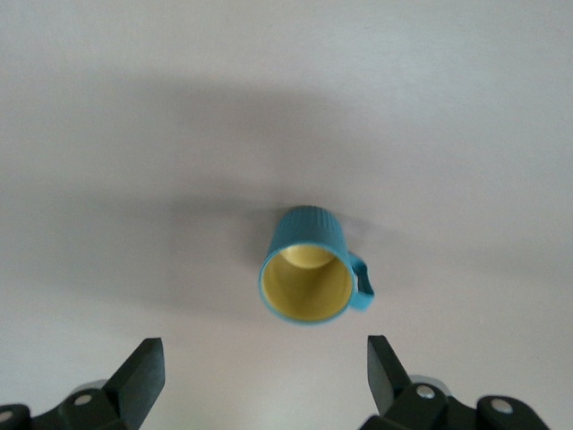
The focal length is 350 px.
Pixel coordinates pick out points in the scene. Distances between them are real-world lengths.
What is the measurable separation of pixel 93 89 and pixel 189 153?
11.0 centimetres

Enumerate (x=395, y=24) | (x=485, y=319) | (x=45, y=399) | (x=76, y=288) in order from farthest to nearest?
1. (x=45, y=399)
2. (x=76, y=288)
3. (x=485, y=319)
4. (x=395, y=24)

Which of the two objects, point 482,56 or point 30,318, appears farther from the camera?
point 30,318

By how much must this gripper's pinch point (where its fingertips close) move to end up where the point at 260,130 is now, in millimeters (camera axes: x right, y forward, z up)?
(-16, 170, 143)

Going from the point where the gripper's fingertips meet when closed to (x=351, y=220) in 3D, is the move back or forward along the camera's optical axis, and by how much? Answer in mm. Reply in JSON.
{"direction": "forward", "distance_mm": 196}

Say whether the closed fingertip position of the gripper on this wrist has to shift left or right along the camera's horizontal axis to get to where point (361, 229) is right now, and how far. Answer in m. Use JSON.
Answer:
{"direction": "right", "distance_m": 0.086}

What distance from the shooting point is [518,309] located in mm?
378

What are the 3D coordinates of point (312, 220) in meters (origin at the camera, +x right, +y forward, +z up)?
(0.022, 0.324, -0.004)

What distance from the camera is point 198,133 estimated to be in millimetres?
341

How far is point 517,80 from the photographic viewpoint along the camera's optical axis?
0.30m

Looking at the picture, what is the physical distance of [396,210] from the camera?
0.35 metres

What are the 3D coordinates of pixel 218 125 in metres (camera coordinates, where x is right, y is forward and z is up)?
(-0.068, 0.336, 0.088)

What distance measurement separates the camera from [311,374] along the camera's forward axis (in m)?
0.44

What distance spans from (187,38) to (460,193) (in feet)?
0.97

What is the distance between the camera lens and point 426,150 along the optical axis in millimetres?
325

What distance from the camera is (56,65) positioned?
33.0cm

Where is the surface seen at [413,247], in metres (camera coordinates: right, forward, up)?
(0.131, 0.364, -0.033)

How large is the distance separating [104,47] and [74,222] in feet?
0.64

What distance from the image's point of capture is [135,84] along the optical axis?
330 mm

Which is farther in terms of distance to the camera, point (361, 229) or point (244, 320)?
point (244, 320)

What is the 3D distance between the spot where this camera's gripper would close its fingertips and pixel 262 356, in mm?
301

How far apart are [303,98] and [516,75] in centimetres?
18.4

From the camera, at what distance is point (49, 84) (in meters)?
0.34

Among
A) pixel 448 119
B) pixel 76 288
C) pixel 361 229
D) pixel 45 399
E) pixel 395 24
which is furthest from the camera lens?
pixel 45 399

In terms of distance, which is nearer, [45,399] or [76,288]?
[76,288]

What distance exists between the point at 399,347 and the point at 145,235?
12.80 inches

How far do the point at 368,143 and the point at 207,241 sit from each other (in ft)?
0.66
